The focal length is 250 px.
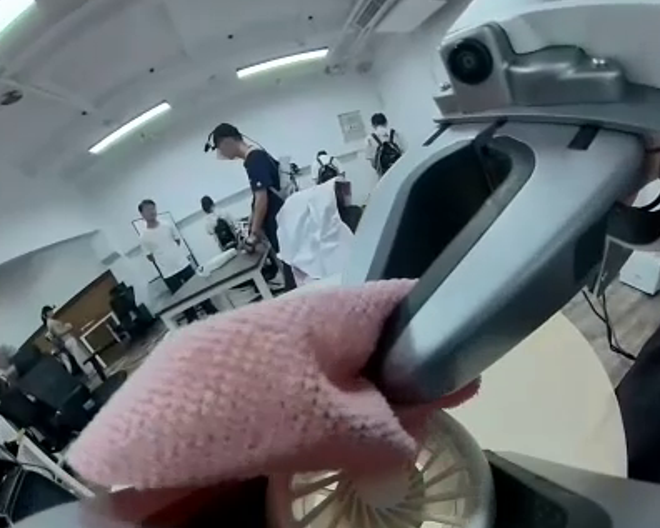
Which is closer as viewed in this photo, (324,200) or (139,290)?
(324,200)

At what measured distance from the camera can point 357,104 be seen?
4716mm

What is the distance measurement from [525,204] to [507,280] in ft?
0.093

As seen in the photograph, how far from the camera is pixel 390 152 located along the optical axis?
2935 millimetres

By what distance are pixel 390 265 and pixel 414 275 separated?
0.012 m

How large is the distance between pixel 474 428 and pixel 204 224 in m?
5.046

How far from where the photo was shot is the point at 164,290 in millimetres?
4483

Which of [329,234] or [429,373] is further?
[329,234]

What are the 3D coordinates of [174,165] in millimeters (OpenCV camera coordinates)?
(-2681, -1788, 4211)

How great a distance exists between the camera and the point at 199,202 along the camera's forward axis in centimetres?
445.7

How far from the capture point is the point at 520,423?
208mm

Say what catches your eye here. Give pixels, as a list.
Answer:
- pink knitted cloth [244, 393]
- small cream hand fan [344, 523]

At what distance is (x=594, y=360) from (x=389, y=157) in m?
3.083

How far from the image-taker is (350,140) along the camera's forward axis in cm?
487.5

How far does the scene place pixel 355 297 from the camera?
0.241 ft

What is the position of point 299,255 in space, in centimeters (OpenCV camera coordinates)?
(-15.3, -4.3, 128.6)

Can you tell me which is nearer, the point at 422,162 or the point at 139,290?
the point at 422,162

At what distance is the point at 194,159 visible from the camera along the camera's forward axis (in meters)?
4.282
